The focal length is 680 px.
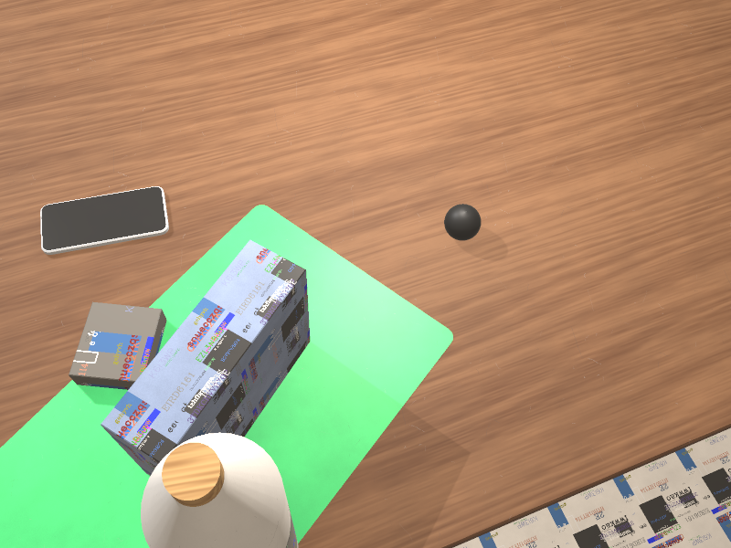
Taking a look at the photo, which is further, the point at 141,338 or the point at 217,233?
the point at 217,233

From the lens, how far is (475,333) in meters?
0.746

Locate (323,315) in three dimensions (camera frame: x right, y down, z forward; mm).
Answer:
(-46, 46, 748)

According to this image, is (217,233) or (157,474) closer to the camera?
(157,474)

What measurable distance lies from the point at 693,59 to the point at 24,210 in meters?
0.925

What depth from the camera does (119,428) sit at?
1.707 ft

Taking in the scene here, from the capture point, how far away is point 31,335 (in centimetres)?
72.1

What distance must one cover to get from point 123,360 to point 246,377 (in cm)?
16.6

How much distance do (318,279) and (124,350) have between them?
0.220m

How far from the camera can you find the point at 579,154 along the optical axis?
88.2 centimetres

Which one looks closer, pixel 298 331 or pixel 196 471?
pixel 196 471

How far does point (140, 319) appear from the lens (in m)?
0.705

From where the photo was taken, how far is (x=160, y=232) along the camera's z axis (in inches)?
30.89

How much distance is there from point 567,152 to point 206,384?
0.574m

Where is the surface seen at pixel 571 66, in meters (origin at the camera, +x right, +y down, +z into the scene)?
(0.292, -0.295, 0.964)

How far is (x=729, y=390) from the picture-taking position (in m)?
0.727

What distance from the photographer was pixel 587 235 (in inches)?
32.26
